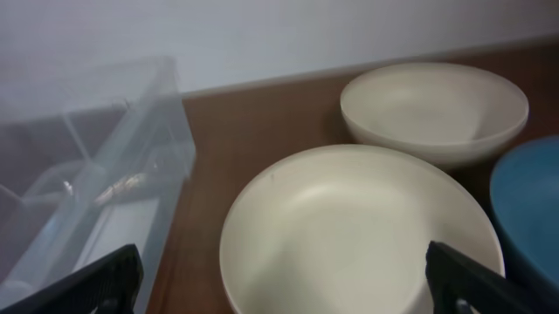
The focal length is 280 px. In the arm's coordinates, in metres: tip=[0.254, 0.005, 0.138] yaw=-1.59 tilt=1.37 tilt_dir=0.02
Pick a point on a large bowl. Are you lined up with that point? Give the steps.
Large bowl: at (441, 112)
Where the gripper would land if it went straight down: below the image
Error right in the image ≈ 0.210 m
Error up in the image ≈ 0.306 m
Image right, in the arm's axes = (cos(yaw), sin(yaw)) = (cos(-1.59), sin(-1.59)) = (-0.019, -1.000)
Image up, in the arm's axes = (-sin(yaw), cos(yaw)) = (1.000, -0.019)
Move = error right × image right + error up × image up = 0.210 × (-0.019, -1.000) + 0.306 × (1.000, -0.019) = (0.302, -0.216) m
New position = tip + move = (0.254, 0.005) + (0.302, -0.216) = (0.556, -0.211) m
Distance to move = √(0.302² + (-0.216)²) = 0.371 m
Lined up (within 0.02 m)? 0.371 ≥ 0.02, so no
